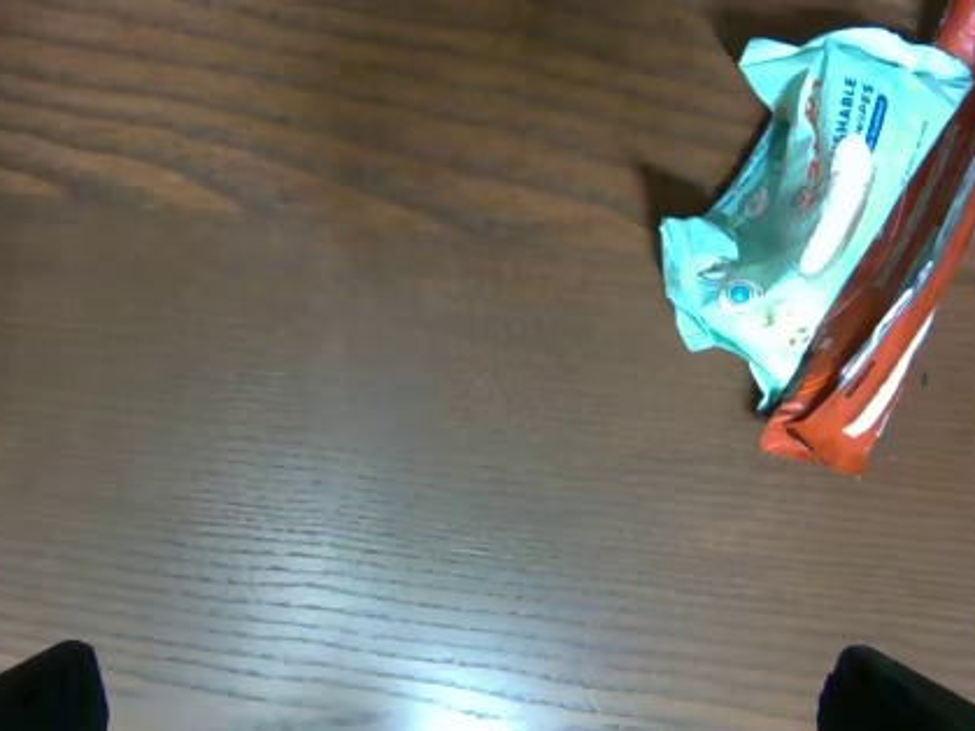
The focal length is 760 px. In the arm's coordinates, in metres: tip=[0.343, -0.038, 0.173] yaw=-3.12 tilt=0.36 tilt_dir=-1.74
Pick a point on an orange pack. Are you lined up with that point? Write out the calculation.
Orange pack: at (827, 427)
Spot straight below the gripper: (419, 461)
Gap right in the image ≈ 0.140 m
Gap up in the image ≈ 0.016 m
Image right, in the arm's axes = (cos(yaw), sin(yaw)) = (cos(-3.12), sin(-3.12)) = (-1.000, -0.022)
Image up, in the arm's axes = (-sin(yaw), cos(yaw)) = (0.022, -1.000)
Move = gap right * image right + gap up * image up = 0.140 * (-1.000, -0.022) + 0.016 * (0.022, -1.000) = (-0.140, -0.019) m
New position = tip + move = (0.343, -0.038) + (-0.140, -0.019) = (0.203, -0.057) m
Length of the move = sqrt((-0.140)^2 + (-0.019)^2) = 0.141 m
Lined up (within 0.02 m)? 0.141 >= 0.02, so no
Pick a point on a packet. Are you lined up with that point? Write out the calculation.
Packet: at (862, 91)
Spot straight below the gripper: (419, 461)
Gap right in the image ≈ 0.133 m
Gap up in the image ≈ 0.120 m
Image right, in the arm's axes = (cos(yaw), sin(yaw)) = (cos(-3.12), sin(-3.12)) = (-1.000, -0.022)
Image up, in the arm's axes = (-sin(yaw), cos(yaw)) = (0.022, -1.000)
Move = gap right * image right + gap up * image up = 0.133 * (-1.000, -0.022) + 0.120 * (0.022, -1.000) = (-0.130, -0.123) m
New position = tip + move = (0.343, -0.038) + (-0.130, -0.123) = (0.213, -0.161) m
Length of the move = sqrt((-0.130)^2 + (-0.123)^2) = 0.179 m
Lined up (within 0.02 m)? 0.179 >= 0.02, so no
